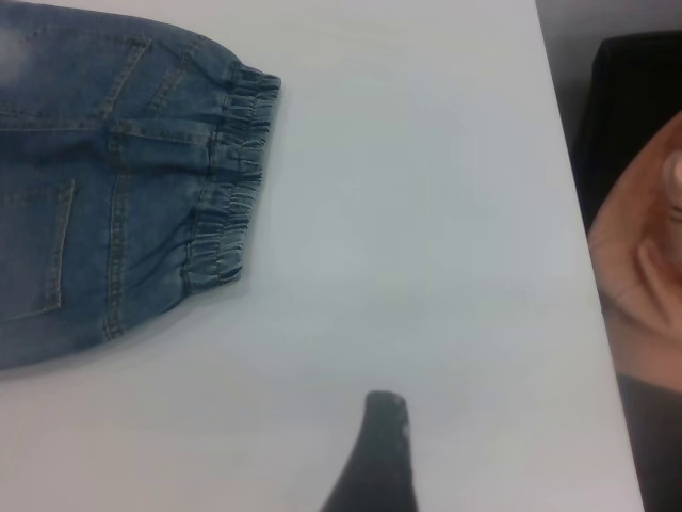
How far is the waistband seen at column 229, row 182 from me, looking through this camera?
50.6 centimeters

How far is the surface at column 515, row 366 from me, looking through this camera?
44.5 centimeters

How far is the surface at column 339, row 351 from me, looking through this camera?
44.8 centimeters

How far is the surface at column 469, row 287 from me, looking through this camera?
47.6 centimeters

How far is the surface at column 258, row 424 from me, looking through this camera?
42.0 centimeters

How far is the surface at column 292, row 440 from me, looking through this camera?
41.6 centimeters

